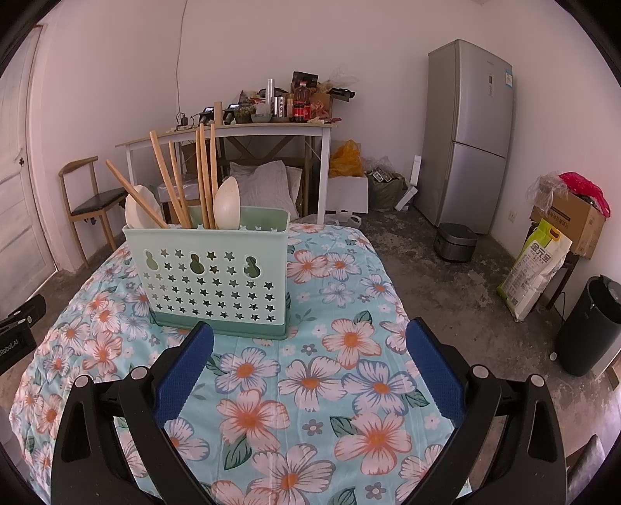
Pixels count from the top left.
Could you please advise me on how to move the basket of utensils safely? Keep it upright and lift it gently.
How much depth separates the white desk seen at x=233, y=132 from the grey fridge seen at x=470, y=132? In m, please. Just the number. 0.384
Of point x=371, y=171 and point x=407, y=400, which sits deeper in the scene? point x=371, y=171
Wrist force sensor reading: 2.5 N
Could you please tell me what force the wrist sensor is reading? It reads 2.5 N.
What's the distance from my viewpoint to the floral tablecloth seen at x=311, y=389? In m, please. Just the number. 0.215
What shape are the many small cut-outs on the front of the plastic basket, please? They are small stars.
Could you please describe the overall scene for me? This is an indoor room with pale walls, seen from above a cloth-covered surface where a plastic basket holds chopsticks and white utensils. Behind it are a cluttered white table, a wooden chair and a tall grey fridge. Two dark gripper jaws with blue pads reach in from the bottom of the view.
